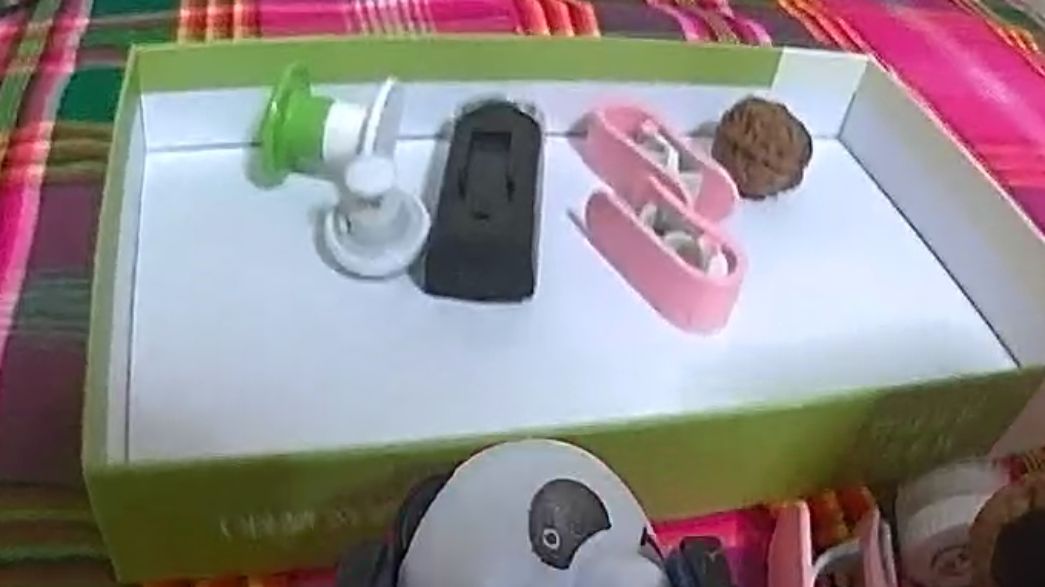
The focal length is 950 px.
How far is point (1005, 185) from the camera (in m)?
0.329
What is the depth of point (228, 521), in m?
0.154
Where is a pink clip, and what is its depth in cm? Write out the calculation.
Pixel: (638, 157)
Edge pixels: (587, 116), (720, 220)
Apparent size = √((720 - 587)² + (220 - 116)²) = 169 px
Real size ≈ 4.9 cm
Depth = focal length × real size / apparent size = 950 × 4.9 / 169 = 27.5 cm
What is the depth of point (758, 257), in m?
0.265
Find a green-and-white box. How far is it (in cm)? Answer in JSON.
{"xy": [271, 398], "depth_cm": 20.0}
